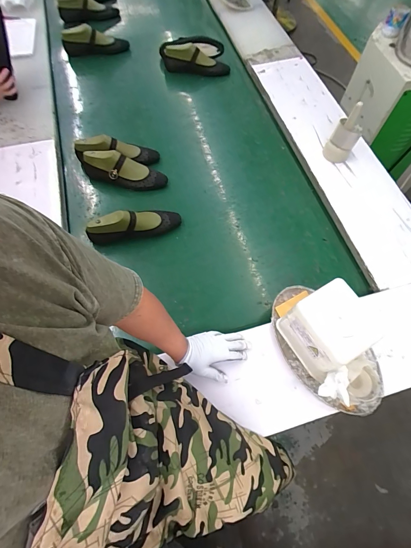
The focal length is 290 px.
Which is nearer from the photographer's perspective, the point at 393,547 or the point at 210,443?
the point at 210,443

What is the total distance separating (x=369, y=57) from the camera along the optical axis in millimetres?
1228

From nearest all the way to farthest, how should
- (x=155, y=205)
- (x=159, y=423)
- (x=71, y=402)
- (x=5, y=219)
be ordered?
(x=5, y=219)
(x=71, y=402)
(x=159, y=423)
(x=155, y=205)

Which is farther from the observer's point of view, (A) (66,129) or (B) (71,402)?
(A) (66,129)

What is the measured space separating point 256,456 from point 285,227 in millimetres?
654

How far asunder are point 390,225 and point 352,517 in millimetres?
1193

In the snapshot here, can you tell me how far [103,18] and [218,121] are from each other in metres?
1.148

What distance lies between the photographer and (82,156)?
1.033m

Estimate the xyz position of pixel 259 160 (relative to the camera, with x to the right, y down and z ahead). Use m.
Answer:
(0.212, -0.443, 1.137)

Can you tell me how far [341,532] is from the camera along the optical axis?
46.50 inches

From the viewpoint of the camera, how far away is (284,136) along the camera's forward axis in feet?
3.818

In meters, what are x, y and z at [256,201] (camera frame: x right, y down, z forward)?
(0.179, -0.251, 1.013)

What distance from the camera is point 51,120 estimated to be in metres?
1.176

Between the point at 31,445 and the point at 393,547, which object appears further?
the point at 393,547

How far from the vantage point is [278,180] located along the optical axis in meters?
1.069

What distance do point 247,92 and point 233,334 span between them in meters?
1.123

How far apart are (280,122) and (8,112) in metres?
1.084

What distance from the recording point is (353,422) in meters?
1.344

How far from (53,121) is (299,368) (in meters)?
1.283

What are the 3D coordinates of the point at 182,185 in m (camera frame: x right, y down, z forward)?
(-0.085, -0.318, 1.051)

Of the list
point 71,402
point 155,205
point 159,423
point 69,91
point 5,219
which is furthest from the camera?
point 69,91

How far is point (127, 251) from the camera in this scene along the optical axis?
0.895 metres

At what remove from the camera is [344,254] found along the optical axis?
3.032ft
